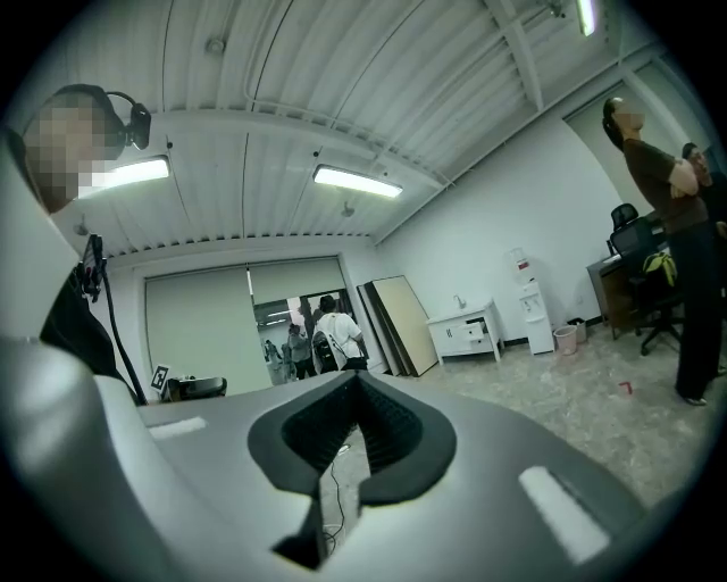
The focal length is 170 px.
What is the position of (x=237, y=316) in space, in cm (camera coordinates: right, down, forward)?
(-190.8, 45.7, 238.7)

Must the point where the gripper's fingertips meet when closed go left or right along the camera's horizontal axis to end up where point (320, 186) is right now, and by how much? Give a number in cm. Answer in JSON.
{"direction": "left", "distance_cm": 49.5}

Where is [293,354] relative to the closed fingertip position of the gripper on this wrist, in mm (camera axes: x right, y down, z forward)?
(-1073, 1057, 2565)

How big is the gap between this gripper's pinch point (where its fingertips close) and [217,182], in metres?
2.33

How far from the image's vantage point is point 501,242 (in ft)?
6.81

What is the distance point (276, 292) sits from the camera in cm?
285.8

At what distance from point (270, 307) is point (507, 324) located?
3848 millimetres

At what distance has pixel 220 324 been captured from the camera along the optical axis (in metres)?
2.21

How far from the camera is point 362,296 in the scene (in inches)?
132.60

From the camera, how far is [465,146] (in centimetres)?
186.0

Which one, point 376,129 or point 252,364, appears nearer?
point 376,129

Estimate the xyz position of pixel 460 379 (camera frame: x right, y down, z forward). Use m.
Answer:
(1.395, 1.245, 1.979)

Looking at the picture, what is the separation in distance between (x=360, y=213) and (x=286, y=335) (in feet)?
8.32

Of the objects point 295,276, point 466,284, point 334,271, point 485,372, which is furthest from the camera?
point 334,271

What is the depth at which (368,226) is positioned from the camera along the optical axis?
11.784ft

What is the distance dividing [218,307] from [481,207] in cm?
440.9

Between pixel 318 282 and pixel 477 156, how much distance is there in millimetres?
3486

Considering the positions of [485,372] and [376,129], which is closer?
[376,129]

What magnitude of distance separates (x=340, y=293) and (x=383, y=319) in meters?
1.04

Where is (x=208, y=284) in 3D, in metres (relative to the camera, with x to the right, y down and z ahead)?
(-2.428, -0.049, 2.268)

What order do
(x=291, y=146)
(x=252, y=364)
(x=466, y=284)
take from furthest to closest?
(x=466, y=284) → (x=252, y=364) → (x=291, y=146)

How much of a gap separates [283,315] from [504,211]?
3890 millimetres

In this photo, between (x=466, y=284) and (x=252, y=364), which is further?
(x=466, y=284)

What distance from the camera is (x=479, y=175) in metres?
2.09

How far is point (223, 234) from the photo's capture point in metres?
2.20

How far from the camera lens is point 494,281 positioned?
2246mm

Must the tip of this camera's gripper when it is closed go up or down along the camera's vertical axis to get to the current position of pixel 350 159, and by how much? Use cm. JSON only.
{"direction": "up", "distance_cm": 160.1}
